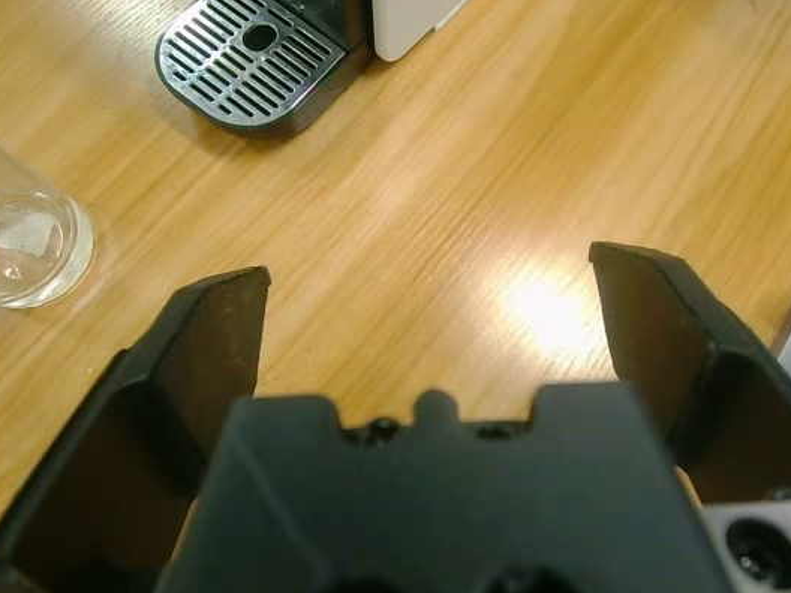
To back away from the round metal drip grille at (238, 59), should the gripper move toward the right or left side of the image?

right

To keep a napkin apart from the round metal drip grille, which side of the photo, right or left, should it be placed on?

right

